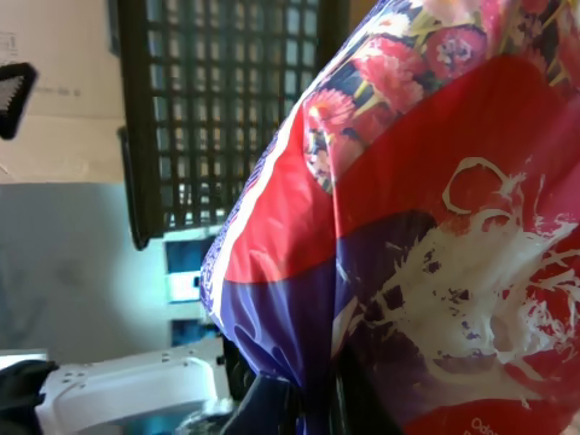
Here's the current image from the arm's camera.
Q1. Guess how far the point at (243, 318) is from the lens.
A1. 8 centimeters, roughly.

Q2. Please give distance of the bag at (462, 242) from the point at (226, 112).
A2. roughly 45 centimeters

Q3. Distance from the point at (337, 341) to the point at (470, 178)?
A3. Around 5 centimeters, point to point.

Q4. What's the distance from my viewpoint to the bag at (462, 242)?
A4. Somewhere near 9 centimeters.

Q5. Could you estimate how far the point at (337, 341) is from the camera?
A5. The camera is 7 centimeters from the point at (337, 341).

